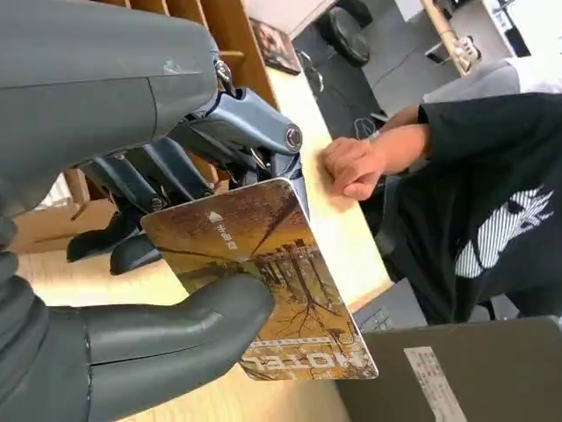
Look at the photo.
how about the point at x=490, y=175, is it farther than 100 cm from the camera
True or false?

False

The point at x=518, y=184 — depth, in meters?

0.620

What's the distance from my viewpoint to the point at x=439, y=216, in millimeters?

680

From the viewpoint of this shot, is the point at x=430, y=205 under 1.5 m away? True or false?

True

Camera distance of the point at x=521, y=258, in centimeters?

65.4

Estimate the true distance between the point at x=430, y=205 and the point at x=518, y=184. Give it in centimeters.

14.1

